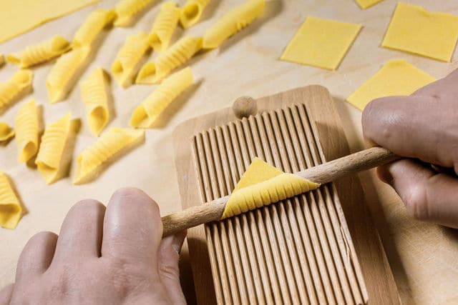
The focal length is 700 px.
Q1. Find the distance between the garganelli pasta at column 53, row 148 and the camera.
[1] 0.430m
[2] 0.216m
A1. [1] 0.430m

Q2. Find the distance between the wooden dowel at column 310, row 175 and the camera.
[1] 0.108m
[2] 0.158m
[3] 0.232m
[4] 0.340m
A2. [4] 0.340m

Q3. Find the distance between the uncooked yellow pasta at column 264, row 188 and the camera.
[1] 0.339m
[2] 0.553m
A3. [1] 0.339m

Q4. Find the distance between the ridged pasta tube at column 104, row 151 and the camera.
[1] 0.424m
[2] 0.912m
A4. [1] 0.424m

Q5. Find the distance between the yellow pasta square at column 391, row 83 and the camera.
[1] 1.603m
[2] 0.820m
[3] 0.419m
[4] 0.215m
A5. [3] 0.419m

